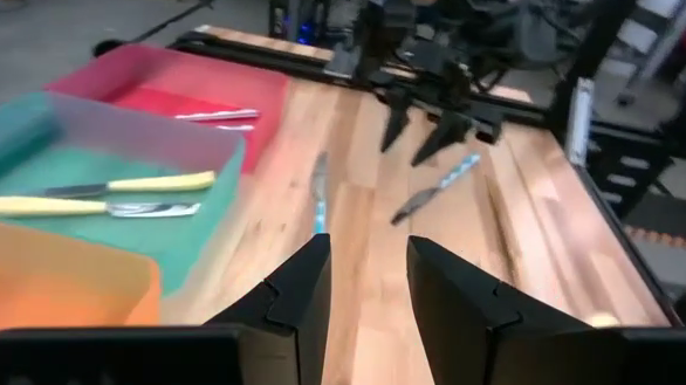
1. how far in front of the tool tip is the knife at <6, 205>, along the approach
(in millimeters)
225
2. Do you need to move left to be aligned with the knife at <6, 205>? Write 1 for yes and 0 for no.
1
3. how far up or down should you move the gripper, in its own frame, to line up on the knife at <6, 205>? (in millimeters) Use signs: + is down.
82
